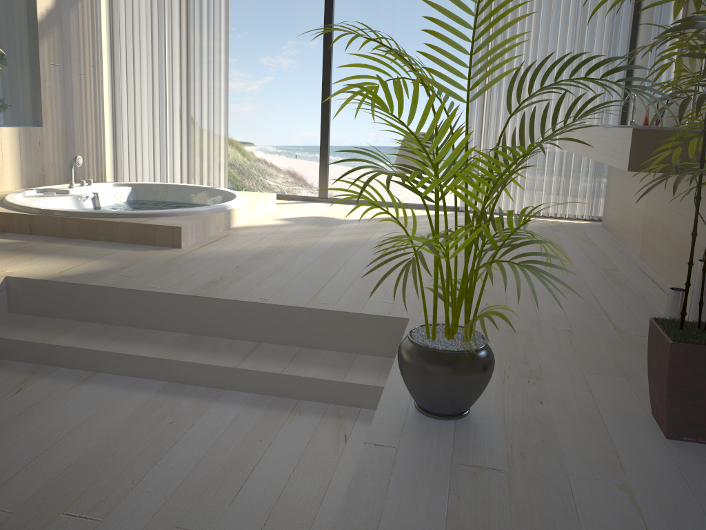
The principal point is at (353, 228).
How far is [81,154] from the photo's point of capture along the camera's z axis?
211 inches

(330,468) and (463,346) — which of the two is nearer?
(463,346)

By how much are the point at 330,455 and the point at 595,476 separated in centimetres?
82

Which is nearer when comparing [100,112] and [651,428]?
[651,428]

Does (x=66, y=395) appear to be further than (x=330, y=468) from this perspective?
Yes

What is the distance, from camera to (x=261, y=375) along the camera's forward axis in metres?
2.27

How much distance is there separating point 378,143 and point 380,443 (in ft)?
47.0

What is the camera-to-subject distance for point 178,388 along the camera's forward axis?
2.31 metres

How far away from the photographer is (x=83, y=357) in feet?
7.95

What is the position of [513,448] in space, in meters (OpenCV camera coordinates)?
(0.39, 0.53, 1.48)

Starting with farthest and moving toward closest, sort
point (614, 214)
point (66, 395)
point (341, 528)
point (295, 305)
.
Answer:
1. point (614, 214)
2. point (295, 305)
3. point (66, 395)
4. point (341, 528)

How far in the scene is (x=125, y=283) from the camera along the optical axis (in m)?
2.73

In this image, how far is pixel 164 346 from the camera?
247 centimetres

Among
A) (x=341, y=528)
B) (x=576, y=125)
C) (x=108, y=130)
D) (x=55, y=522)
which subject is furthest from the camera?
(x=108, y=130)

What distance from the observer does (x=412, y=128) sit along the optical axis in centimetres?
1538

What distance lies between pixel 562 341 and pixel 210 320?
141cm

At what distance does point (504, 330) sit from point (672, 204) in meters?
1.47

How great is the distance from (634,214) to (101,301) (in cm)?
317

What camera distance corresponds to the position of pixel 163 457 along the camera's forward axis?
1.85m

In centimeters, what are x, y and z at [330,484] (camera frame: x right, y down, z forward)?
(-6, 73, 175)

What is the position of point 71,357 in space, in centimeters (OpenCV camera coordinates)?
(-112, 51, 243)

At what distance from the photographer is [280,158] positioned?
15400mm

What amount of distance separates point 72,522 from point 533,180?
167 inches
